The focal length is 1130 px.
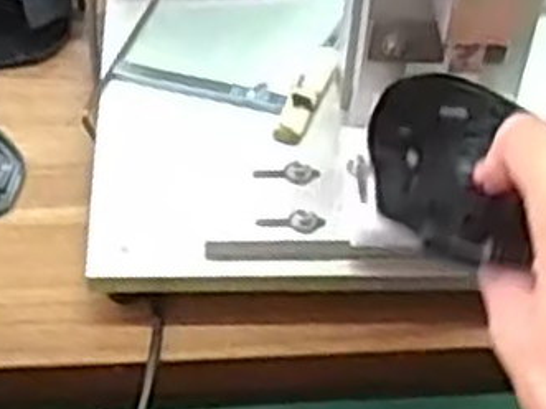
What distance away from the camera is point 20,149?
0.552m

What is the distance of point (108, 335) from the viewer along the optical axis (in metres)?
0.477

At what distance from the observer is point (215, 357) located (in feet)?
1.541

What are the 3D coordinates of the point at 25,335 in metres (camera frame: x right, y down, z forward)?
(-0.105, 0.056, 0.473)

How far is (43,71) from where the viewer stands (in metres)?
0.608

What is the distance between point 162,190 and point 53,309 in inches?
2.78

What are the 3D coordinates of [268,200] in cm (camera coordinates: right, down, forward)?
(-0.3, -0.2, 48.9)

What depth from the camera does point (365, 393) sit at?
0.481 m

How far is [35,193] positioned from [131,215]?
71 mm

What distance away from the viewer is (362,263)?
46.8 cm

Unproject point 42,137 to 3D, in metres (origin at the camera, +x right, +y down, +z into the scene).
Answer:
(-0.116, -0.033, 0.563)

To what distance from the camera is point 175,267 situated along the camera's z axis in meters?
0.472

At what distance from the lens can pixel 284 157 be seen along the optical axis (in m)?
0.512

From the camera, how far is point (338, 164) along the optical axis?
49.6 cm
